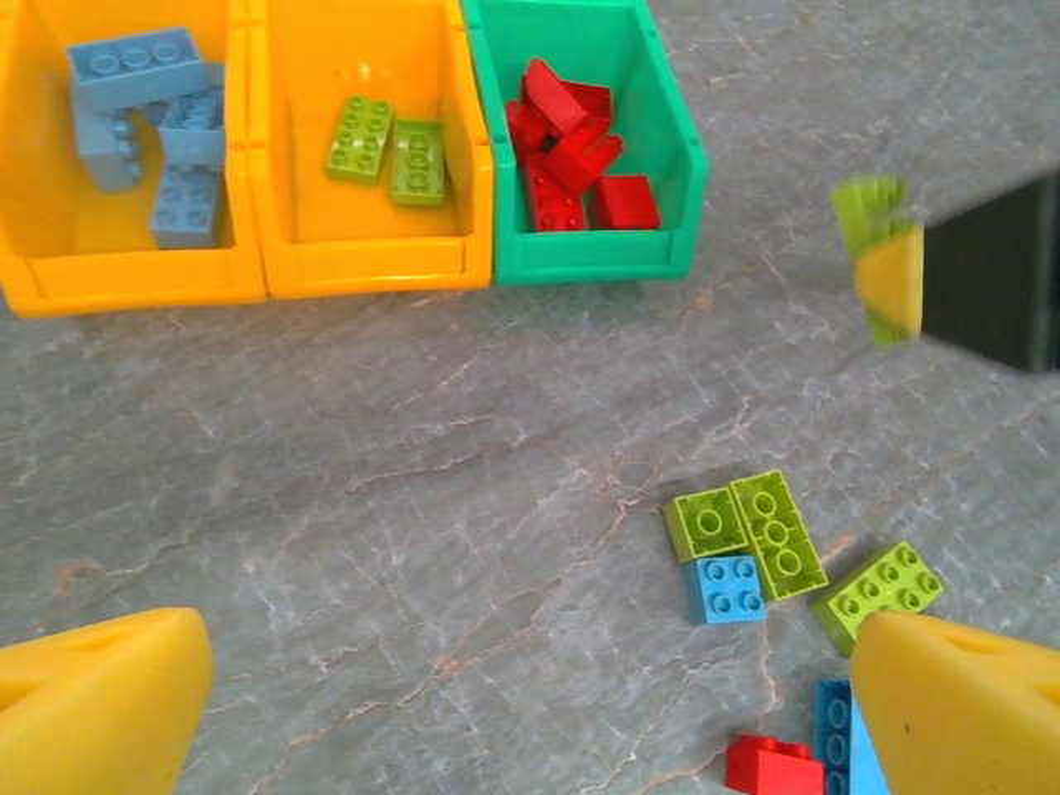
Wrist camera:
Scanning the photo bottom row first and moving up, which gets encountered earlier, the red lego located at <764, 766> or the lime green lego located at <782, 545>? The red lego.
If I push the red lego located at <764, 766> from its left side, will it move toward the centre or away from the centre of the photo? Away from the centre.
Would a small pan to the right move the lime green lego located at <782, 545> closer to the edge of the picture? No.
